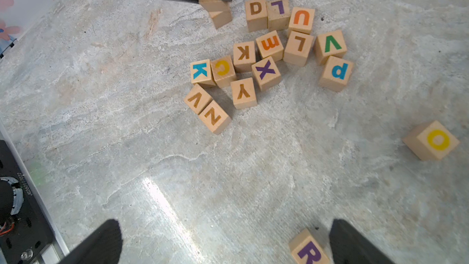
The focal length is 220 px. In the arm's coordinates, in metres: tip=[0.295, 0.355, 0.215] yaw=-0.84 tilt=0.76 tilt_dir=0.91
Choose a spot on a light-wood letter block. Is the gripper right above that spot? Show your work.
Light-wood letter block: pixel (300, 41)
Where the gripper would land: (256, 194)
Error right in the image ≈ 0.064 m
Error up in the image ≈ 0.179 m
Image right, in the arm's axes = (cos(yaw), sin(yaw)) = (cos(-0.84), sin(-0.84)) = (0.667, -0.745)
Image up, in the arm's axes = (-sin(yaw), cos(yaw)) = (0.745, 0.667)
Move = error right × image right + error up × image up = 0.064 × (0.667, -0.745) + 0.179 × (0.745, 0.667) = (0.176, 0.072) m
Target = tip + move = (0.295, 0.355) + (0.176, 0.072) = (0.471, 0.427) m
Length of the move = √(0.176² + 0.072²) = 0.190 m
Lined up (within 0.02 m)? 0.190 ≥ 0.02, so no
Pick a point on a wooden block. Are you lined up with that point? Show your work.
Wooden block: pixel (429, 140)
Where the gripper would land: (256, 194)
Error right in the image ≈ 0.189 m
Error up in the image ≈ 0.057 m
Image right, in the arm's axes = (cos(yaw), sin(yaw)) = (cos(-0.84), sin(-0.84)) = (0.667, -0.745)
Image up, in the arm's axes = (-sin(yaw), cos(yaw)) = (0.745, 0.667)
Move = error right × image right + error up × image up = 0.189 × (0.667, -0.745) + 0.057 × (0.745, 0.667) = (0.169, -0.103) m
Target = tip + move = (0.295, 0.355) + (0.169, -0.103) = (0.464, 0.252) m
Length of the move = √(0.169² + (-0.103)²) = 0.198 m
Lined up (within 0.02 m)? 0.198 ≥ 0.02, so no
